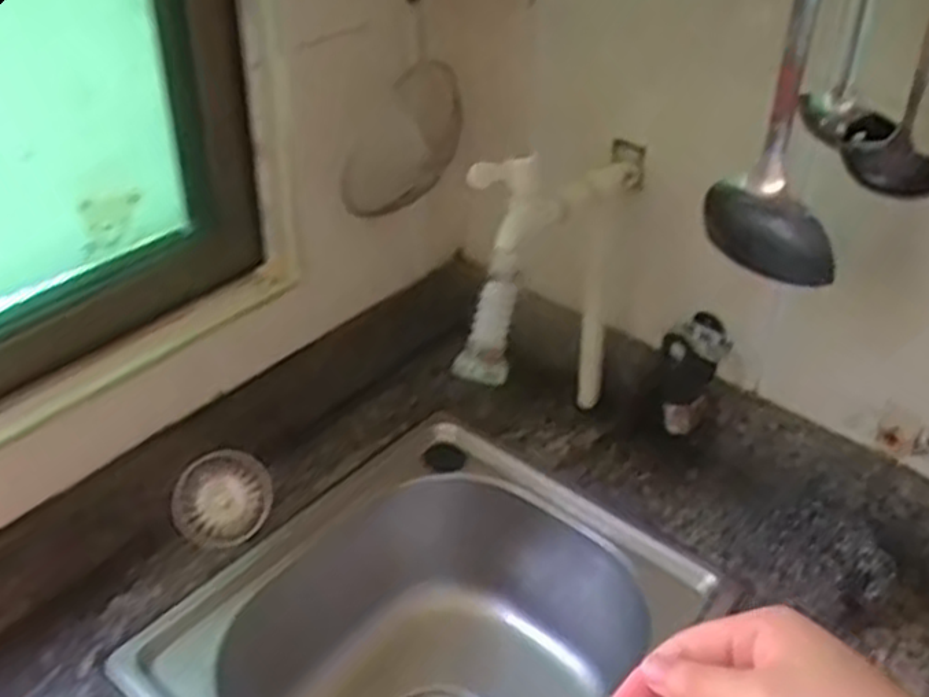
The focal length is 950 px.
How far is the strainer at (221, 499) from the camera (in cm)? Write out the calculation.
Edge pixels: (170, 499), (273, 499)
Real size ≈ 8.7 cm
Apparent size = 273 − 170 = 103 px
Depth = focal length × real size ÷ apparent size = 950 × 8.7 ÷ 103 = 80.2 cm
